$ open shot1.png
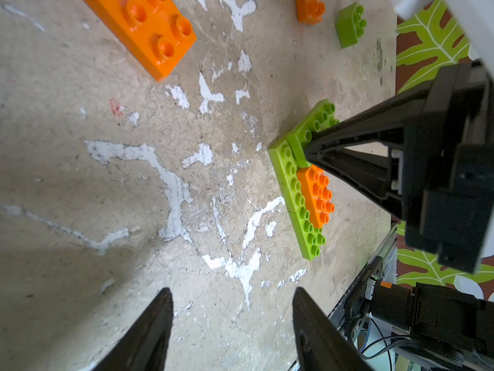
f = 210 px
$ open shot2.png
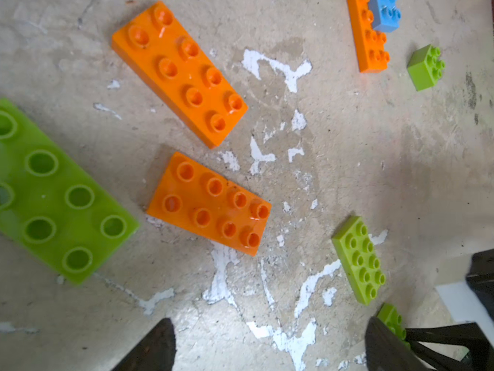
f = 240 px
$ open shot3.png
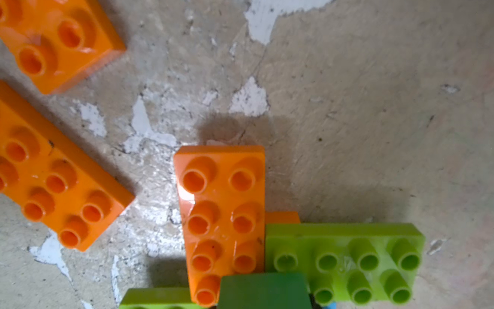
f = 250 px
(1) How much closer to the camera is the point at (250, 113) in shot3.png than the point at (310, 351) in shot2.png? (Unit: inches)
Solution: 2.7 in.
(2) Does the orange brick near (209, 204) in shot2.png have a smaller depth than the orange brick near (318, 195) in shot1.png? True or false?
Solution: True.
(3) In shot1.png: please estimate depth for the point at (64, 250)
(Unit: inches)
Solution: Around 3.3 in.
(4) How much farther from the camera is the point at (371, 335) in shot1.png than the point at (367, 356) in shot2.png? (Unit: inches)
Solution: 13.8 in.
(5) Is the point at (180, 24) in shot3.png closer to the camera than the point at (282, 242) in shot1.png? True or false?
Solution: True.
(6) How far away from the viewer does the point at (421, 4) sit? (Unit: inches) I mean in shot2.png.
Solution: Around 11.5 in.
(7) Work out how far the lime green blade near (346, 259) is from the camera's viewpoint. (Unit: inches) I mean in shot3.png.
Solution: Around 3.8 in.
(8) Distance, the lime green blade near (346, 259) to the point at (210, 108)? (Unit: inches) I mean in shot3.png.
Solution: Around 3.1 in.
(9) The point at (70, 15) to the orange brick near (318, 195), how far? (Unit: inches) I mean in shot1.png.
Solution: Around 7.9 in.
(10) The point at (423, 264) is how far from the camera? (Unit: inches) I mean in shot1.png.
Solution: Around 23.6 in.
